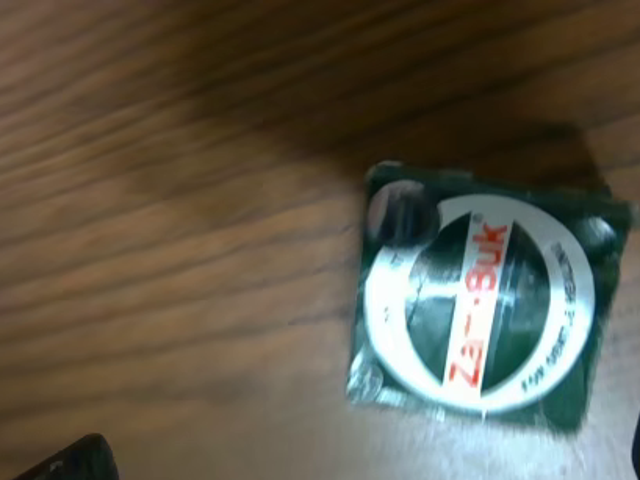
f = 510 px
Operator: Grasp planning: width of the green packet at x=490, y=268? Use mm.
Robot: Approx. 59 mm.
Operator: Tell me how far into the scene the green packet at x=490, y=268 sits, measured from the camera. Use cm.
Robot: Approx. 11.6 cm.
